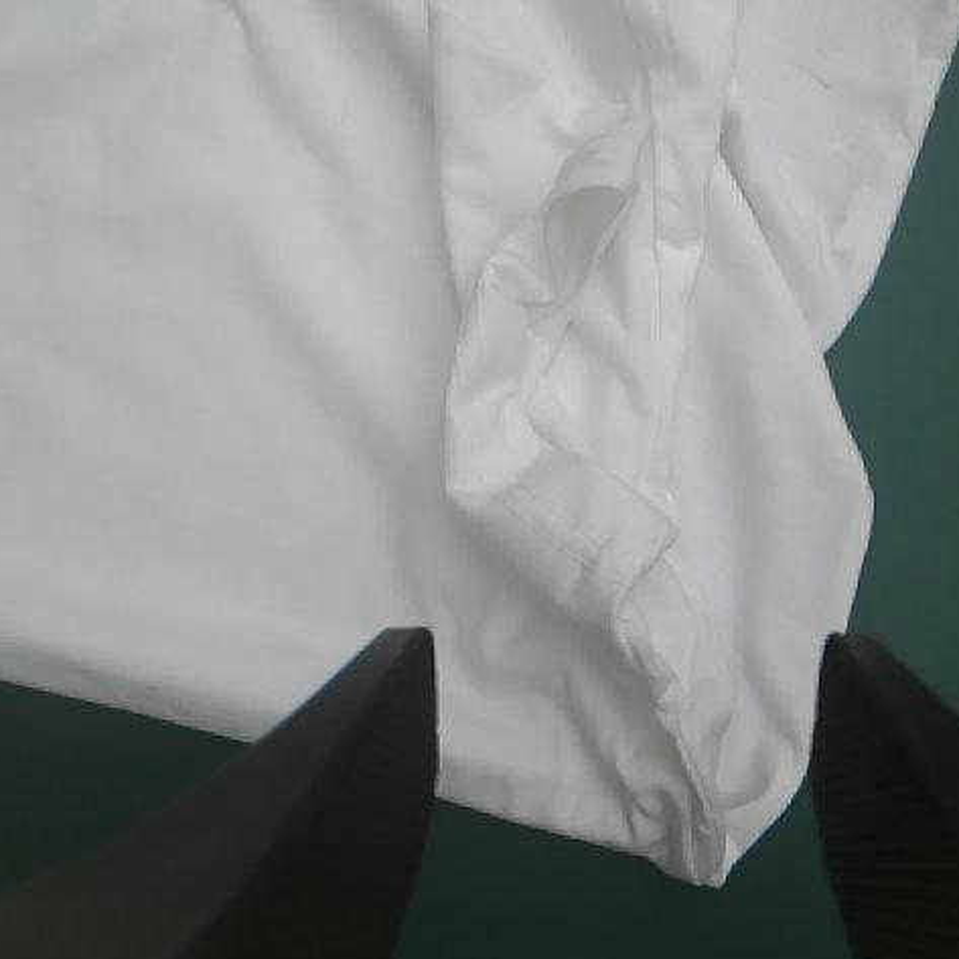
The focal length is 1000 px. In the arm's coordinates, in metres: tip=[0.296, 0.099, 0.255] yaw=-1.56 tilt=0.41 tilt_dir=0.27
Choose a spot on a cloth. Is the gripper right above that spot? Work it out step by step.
Cloth: pixel (388, 313)
Going straight down, the gripper lands at: (678, 569)
Gap right in the image ≈ -0.088 m
Gap up in the image ≈ 0.074 m
Image right, in the arm's axes = (cos(yaw), sin(yaw)) = (cos(-1.56), sin(-1.56)) = (0.011, -1.000)
Image up, in the arm's axes = (-sin(yaw), cos(yaw)) = (1.000, 0.011)
Move = gap right · image right + gap up · image up = -0.088 · (0.011, -1.000) + 0.074 · (1.000, 0.011) = (0.073, 0.089) m
New position = tip + move = (0.296, 0.099) + (0.073, 0.089) = (0.369, 0.188) m
Distance to move = √(0.073² + 0.089²) = 0.115 m
Lined up (within 0.02 m)? 0.115 ≥ 0.02, so no
